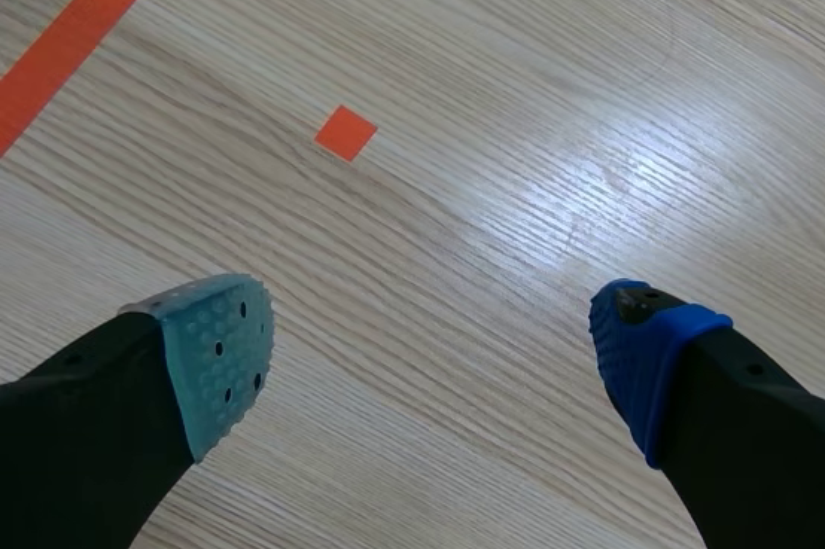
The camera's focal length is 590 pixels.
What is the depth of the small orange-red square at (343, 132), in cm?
26.4
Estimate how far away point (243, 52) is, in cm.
25.4
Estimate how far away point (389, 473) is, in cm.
23.3
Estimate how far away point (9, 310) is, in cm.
21.9
